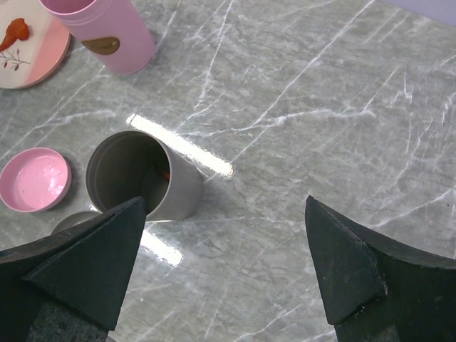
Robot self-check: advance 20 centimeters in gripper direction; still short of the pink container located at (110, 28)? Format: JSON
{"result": true}
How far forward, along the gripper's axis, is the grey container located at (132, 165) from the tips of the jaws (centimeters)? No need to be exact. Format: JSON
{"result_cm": 18}
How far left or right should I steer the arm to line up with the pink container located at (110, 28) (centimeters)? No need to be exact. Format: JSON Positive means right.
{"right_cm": -18}
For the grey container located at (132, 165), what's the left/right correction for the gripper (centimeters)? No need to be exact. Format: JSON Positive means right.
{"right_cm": -14}
